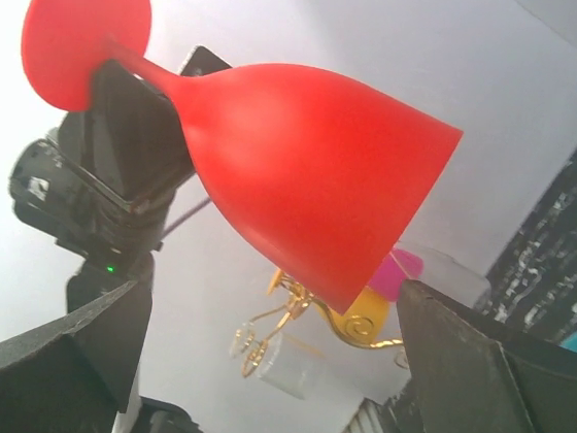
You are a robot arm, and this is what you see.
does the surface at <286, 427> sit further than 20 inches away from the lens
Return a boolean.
True
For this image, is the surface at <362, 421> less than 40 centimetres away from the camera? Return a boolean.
False
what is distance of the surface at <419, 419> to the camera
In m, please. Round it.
0.72 metres, roughly.
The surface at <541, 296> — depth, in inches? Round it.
The camera is 25 inches from the surface at <541, 296>.
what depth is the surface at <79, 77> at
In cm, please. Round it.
Around 21 centimetres.
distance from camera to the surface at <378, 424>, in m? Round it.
It's 0.81 metres away.
